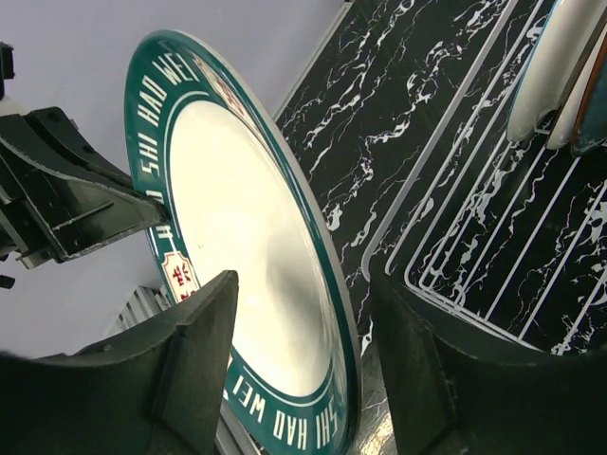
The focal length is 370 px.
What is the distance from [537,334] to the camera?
0.327 m

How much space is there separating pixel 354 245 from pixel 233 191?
0.314 metres

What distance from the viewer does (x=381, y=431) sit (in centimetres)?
37.8

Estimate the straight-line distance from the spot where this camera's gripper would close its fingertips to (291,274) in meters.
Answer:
0.008

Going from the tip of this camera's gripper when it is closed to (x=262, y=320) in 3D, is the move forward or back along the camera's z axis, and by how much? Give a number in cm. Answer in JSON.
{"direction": "forward", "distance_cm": 4.1}

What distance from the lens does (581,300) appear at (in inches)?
12.46

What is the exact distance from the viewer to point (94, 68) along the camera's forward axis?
540 mm

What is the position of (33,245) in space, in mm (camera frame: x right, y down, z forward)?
(-185, 10, 248)

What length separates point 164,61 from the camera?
0.495 feet

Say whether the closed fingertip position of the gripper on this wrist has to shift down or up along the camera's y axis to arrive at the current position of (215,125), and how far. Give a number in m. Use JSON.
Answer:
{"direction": "up", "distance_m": 0.065}

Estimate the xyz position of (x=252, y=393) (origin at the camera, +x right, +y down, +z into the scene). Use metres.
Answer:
(-0.030, 0.091, 0.206)

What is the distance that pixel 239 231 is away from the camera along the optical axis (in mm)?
185

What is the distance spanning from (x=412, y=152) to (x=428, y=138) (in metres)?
0.025

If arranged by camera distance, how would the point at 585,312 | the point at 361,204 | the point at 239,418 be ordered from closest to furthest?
the point at 239,418
the point at 585,312
the point at 361,204

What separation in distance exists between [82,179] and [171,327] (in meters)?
0.191

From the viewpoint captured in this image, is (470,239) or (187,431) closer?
(187,431)

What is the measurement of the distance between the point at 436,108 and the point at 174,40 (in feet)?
1.351

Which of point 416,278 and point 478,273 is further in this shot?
point 416,278

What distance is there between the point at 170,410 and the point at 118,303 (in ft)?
2.527

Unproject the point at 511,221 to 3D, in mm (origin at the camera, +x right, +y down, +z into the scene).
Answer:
(206, -10, 372)

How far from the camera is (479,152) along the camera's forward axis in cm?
41.7

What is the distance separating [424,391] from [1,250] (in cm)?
33.3

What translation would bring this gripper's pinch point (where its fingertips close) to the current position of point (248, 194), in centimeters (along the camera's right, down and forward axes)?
(-2.5, -3.6, 1.6)

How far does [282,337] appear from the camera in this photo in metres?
0.179

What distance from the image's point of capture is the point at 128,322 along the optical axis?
733 millimetres

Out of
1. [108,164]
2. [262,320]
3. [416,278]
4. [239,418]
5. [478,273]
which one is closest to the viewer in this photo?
[262,320]
